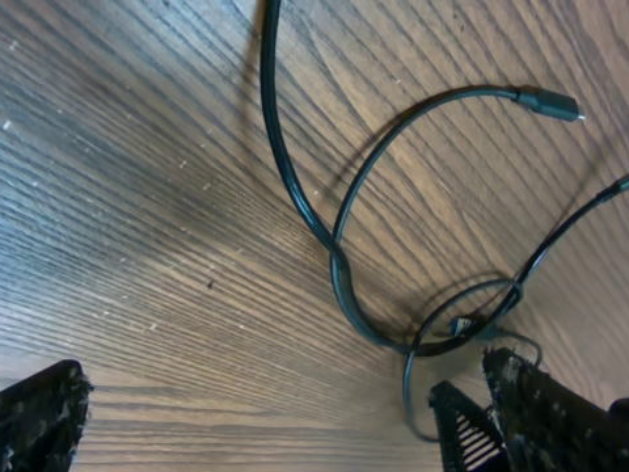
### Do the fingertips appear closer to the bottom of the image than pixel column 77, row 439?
No.

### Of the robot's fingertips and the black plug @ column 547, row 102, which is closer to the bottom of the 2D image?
The robot's fingertips are closer to the bottom edge than the black plug @ column 547, row 102.

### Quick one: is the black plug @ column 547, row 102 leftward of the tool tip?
No

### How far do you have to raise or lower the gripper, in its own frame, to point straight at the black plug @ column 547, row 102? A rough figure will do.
Measured in the wrist cam image, the black plug @ column 547, row 102's vertical distance from the end effector's aim line is 4 centimetres up.

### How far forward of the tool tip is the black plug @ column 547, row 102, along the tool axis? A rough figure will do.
Along the gripper's pointing direction, the black plug @ column 547, row 102 lies ahead of the fingertips by 14 centimetres.

